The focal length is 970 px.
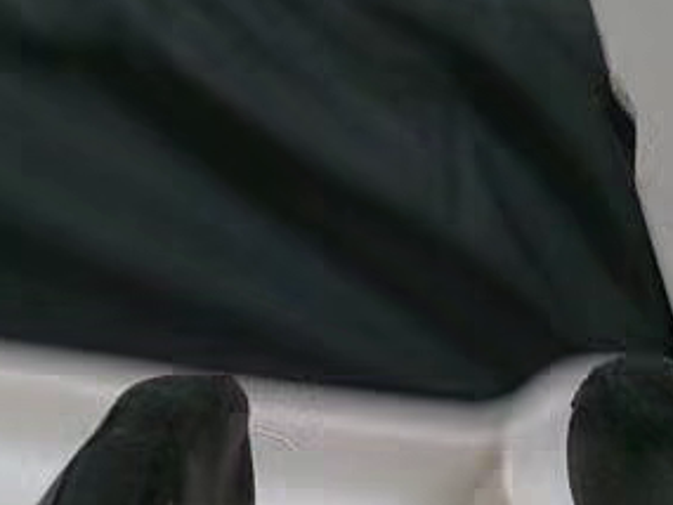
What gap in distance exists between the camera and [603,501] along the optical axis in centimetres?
9.3

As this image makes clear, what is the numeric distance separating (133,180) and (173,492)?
7.82 inches

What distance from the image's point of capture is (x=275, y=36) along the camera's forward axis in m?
0.314

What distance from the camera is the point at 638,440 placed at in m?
0.084

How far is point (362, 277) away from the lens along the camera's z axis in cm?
23.4

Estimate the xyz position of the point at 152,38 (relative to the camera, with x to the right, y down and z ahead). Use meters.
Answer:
(-0.058, -0.067, 0.311)

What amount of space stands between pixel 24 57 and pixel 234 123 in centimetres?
7.6

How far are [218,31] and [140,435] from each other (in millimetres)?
253

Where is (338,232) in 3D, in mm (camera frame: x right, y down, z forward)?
(0, -5, 246)

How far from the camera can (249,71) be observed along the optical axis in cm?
29.9

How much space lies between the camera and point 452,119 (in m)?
0.305

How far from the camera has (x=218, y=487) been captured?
8.6 centimetres

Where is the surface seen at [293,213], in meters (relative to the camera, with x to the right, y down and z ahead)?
(-0.011, -0.010, 0.251)

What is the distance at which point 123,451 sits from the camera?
0.245ft

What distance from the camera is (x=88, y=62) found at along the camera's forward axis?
30.3 cm
